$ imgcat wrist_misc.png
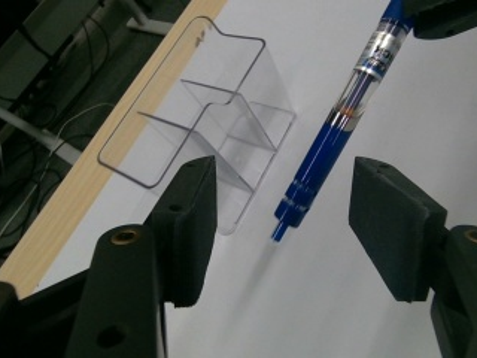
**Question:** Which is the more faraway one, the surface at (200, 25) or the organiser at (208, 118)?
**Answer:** The surface at (200, 25)

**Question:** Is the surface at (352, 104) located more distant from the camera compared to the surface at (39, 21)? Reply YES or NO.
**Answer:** NO

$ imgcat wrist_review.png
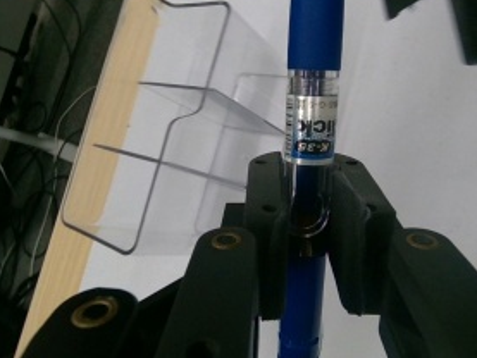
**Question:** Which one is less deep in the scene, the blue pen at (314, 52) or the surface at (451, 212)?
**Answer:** The blue pen at (314, 52)

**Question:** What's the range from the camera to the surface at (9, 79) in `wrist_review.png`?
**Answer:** 1.827 metres

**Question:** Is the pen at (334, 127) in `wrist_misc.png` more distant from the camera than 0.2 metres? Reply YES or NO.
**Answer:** NO

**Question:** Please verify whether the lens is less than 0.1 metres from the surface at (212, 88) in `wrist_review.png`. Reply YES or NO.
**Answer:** NO

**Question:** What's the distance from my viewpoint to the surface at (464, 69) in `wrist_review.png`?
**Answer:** 0.194 metres

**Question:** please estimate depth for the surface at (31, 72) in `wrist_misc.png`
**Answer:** 1.442 metres

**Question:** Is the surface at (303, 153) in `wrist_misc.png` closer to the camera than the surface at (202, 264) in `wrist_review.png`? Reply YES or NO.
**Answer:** NO

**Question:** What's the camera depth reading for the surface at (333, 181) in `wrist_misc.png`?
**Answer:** 0.253 metres

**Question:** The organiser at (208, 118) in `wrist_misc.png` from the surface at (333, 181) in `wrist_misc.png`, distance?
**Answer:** 0.114 metres

